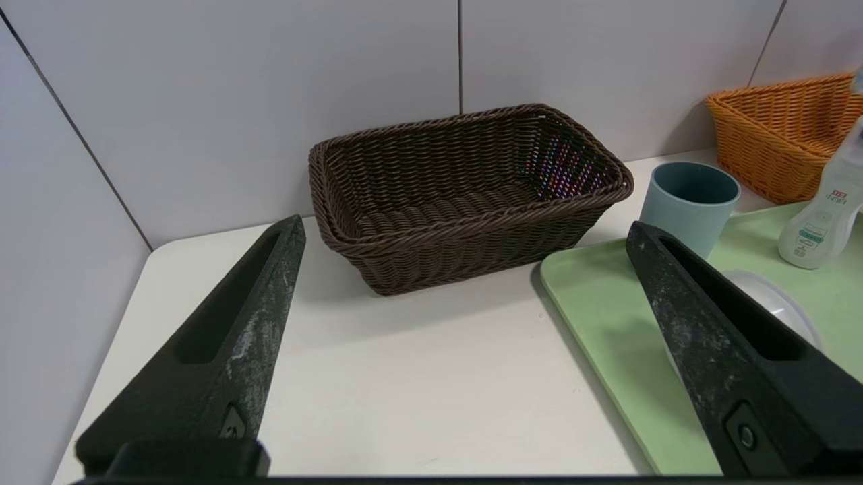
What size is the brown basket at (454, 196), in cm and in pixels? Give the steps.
Real span ≈ 29.1 cm
Edges: (319, 225), (618, 161)
Span in the image = √((618 - 319)² + (225 - 161)²) = 306 px
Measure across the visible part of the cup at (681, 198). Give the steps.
Real span ≈ 6.9 cm
Edges: (650, 182), (725, 221)
Span in the image = √((725 - 650)² + (221 - 182)²) = 85 px
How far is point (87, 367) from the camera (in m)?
0.39
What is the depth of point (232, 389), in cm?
7.5
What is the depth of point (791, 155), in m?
0.46
